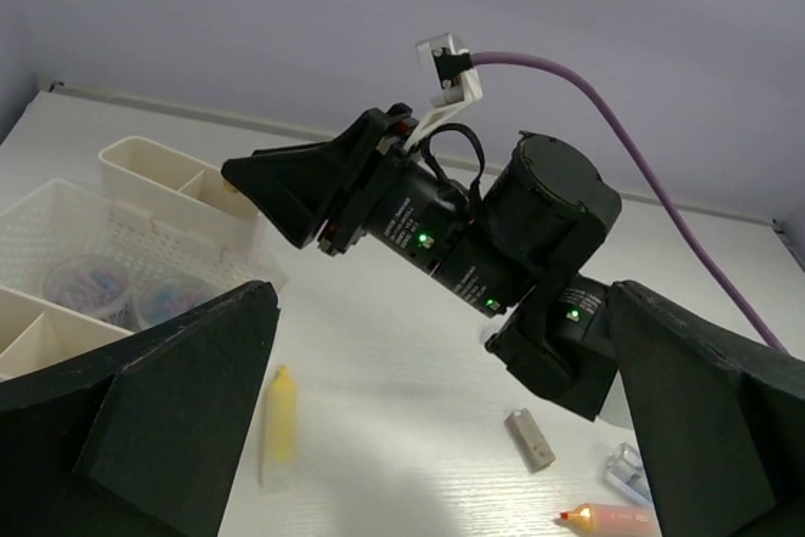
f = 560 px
Which way should the end effector shift to line up with the yellow marker at pixel (278, 458), left or right? Answer: Left
Which way should the end effector shift to line up with the perforated basket at pixel (62, 222), left or right? Answer: Left
Is the gripper going to be short of the perforated basket at pixel (62, 222) even after moving 3 inches in the direction it points? Answer: Yes
What forward advance puts the fingertips level with the yellow marker at pixel (278, 458)? Answer: 2.0 inches
